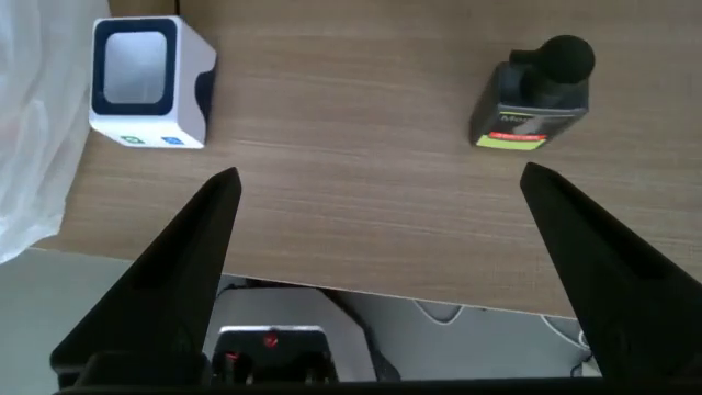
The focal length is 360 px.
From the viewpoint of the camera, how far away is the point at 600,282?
8.1 cm

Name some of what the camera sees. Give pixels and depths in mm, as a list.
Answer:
- dark bottle [532, 99]: 235 mm
- scanner [143, 82]: 330 mm

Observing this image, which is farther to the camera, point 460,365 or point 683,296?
point 460,365

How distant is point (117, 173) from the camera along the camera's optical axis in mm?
385

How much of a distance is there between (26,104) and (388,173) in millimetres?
324

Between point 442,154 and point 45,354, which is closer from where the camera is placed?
point 442,154

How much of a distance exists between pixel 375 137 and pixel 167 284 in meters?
0.296

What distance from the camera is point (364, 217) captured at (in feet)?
1.125

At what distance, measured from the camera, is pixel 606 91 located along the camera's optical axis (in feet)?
1.096

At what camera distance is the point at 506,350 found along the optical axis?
3.331 ft

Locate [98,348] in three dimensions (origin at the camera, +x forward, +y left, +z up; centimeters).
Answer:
(6.3, 4.4, -2.7)

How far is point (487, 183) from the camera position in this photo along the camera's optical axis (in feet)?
1.098

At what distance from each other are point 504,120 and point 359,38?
0.609 ft

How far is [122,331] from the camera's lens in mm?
65

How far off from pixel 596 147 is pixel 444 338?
85.0 cm

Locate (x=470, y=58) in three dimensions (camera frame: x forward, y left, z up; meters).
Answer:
(0.354, -0.120, 0.136)

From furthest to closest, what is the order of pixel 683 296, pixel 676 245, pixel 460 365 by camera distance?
pixel 460 365, pixel 676 245, pixel 683 296

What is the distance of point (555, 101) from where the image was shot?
0.754 feet
